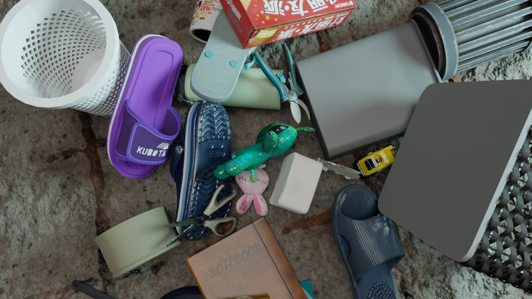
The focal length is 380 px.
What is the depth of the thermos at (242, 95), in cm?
72.3
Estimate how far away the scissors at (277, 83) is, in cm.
67.1
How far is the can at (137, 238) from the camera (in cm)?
66.7
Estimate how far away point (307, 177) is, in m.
0.62
